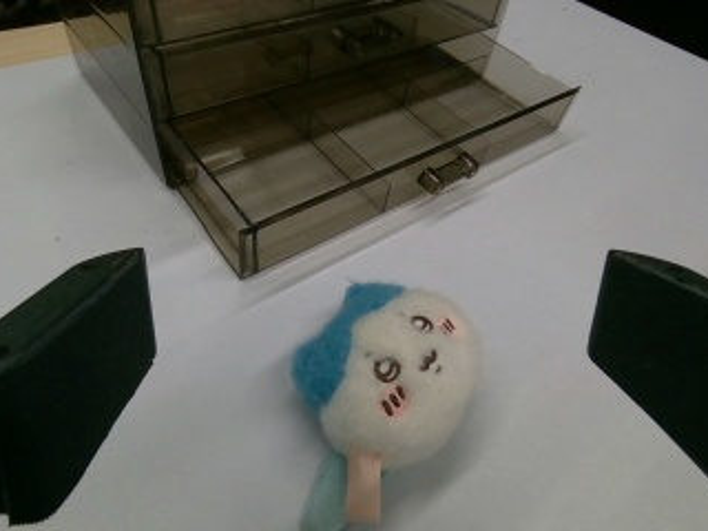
The distance between the lens and the small white plush toy located at <392, 375> is 5.8 inches.
In this image, the depth of pixel <483, 487> is roughly 6.3 inches.
Between pixel <470, 25> and pixel <67, 222>, the one closer to the camera is pixel <67, 222>.
The vector from pixel <125, 436> to the small white plush toy located at <392, 375> has a length of 3.6 inches.
Straight-line distance, pixel <388, 434> to pixel <94, 375>: 3.5 inches.
The 3D distance between pixel <470, 25> and pixel <483, 487> comes to 10.2 inches.
Of pixel <125, 436> and pixel <94, 375>, the one sitting further away is pixel <125, 436>.
